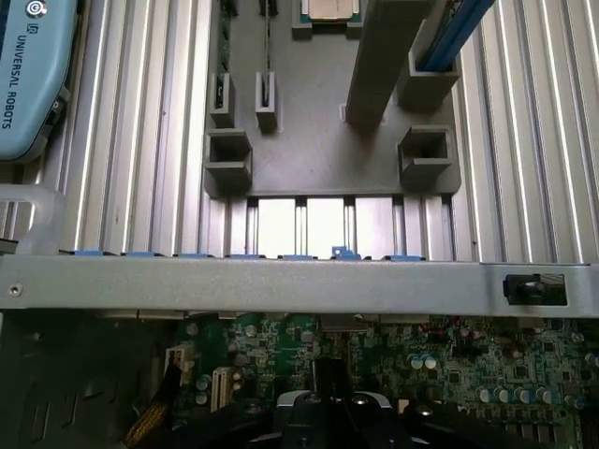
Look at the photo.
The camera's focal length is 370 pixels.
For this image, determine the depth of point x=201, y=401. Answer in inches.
I'd say 9.7 in.
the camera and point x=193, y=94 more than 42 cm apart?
no
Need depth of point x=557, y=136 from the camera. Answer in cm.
Maybe 31.4 cm.
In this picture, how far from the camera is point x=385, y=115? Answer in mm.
Close to 311 mm.
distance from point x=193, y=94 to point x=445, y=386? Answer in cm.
The distance is about 30.8 cm.
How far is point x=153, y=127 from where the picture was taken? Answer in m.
Depth: 0.319 m.
